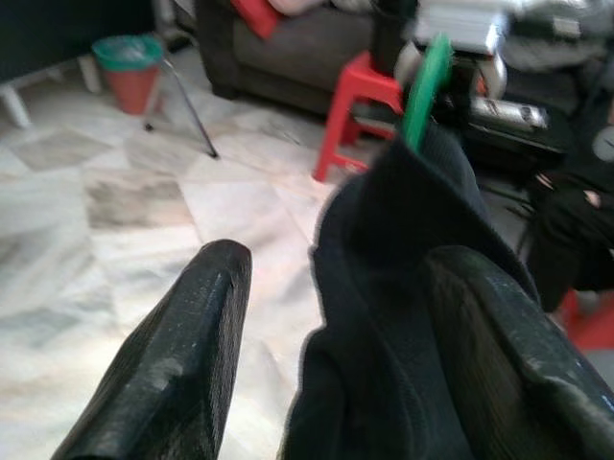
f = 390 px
In this photo, of the surface at <55, 265> and the surface at <11, 415>, the one closer to the camera is the surface at <11, 415>.
The direct distance between the surface at <502, 302> and the surface at <101, 293> works out to 46.4 in.
Between the surface at <384, 343> and the surface at <502, 302>, the one lying at greater depth is the surface at <384, 343>.
Along the camera's viewing axis, the surface at <101, 293> is 41.8 in out.
The surface at <413, 433> lies at roughly 4.3 in from the camera.
The real-world distance between the surface at <384, 343> and the surface at <413, 433> is approximately 1.0 in.
The surface at <346, 186> lies at roughly 6.9 in from the camera.
